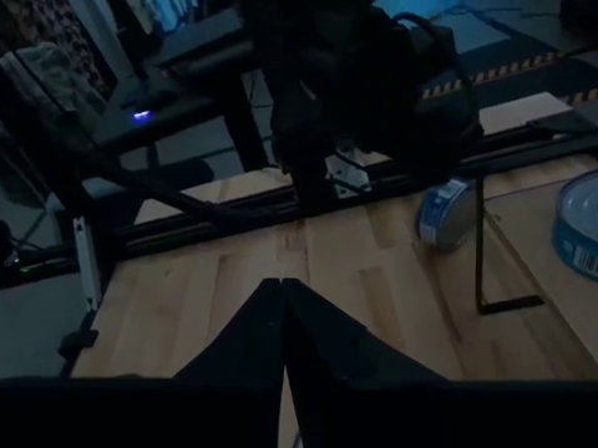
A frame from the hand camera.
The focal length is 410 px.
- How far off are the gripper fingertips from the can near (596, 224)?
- 250 mm
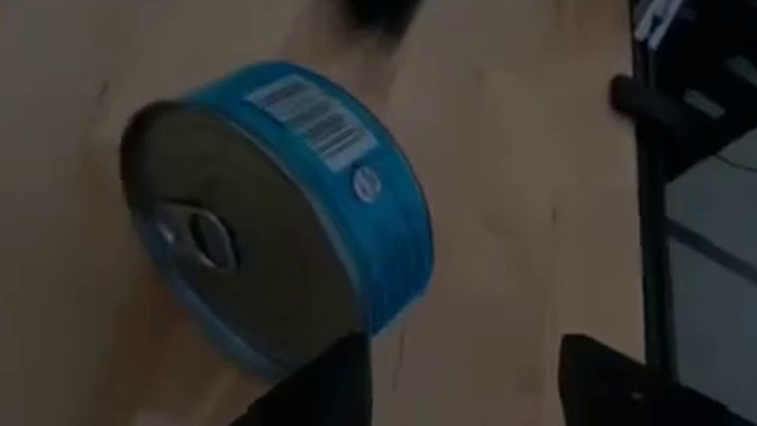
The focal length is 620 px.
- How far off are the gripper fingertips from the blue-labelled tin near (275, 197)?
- 55 mm
